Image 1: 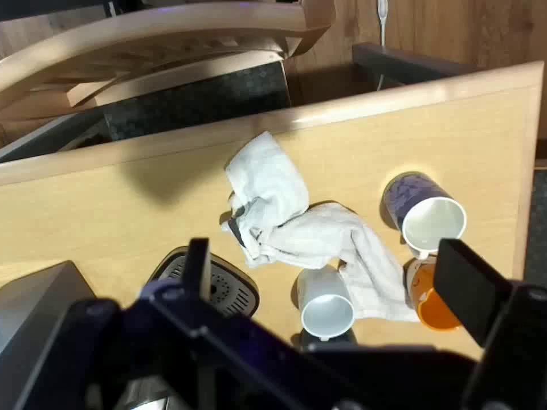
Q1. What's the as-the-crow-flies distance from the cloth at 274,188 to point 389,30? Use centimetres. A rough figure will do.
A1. 99 centimeters

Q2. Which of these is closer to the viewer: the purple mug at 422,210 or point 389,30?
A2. the purple mug at 422,210

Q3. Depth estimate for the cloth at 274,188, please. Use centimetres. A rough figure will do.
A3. 57 centimeters

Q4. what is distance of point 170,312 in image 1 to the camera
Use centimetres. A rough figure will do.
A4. 11 centimeters

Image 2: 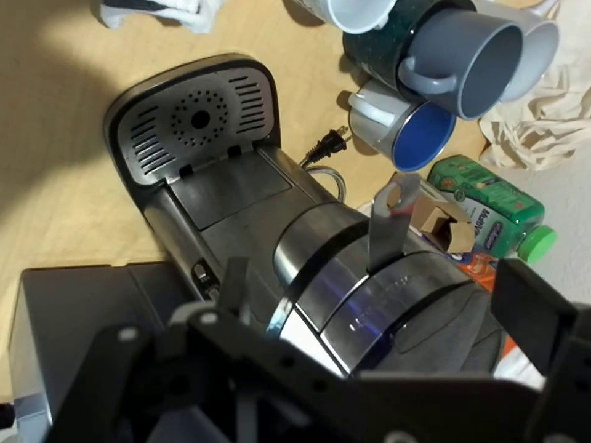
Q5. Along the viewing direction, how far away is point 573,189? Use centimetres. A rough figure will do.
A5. 80 centimeters

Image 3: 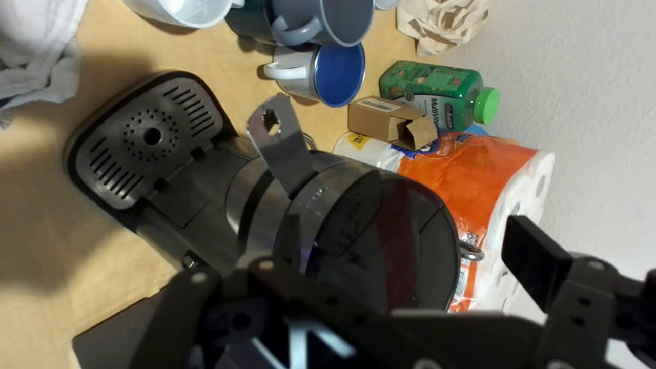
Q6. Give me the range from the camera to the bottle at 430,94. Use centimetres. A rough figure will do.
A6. 62 centimeters

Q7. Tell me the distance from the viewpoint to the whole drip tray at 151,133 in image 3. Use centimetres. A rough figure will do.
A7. 39 centimeters

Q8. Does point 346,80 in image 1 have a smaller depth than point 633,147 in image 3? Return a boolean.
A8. false

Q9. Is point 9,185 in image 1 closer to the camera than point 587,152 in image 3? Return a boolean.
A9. true

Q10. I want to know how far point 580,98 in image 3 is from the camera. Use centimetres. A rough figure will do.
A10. 68 centimeters

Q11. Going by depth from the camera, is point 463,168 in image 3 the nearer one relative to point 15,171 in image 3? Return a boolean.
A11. false

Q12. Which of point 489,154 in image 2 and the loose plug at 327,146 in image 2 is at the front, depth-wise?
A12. the loose plug at 327,146 in image 2

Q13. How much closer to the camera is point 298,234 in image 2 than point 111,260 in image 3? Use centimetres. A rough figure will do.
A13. 15 centimeters

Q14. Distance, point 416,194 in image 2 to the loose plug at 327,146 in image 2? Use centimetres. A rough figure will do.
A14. 35 centimeters

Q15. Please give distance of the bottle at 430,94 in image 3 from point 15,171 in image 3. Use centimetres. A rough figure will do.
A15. 54 centimeters

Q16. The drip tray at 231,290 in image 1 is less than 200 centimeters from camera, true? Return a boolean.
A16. true

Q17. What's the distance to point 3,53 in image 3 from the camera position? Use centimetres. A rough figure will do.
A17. 28 centimeters

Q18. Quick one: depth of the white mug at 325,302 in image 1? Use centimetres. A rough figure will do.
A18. 65 centimeters

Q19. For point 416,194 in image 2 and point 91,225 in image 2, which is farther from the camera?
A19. point 91,225 in image 2

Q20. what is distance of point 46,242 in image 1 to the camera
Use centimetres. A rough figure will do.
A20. 61 centimeters

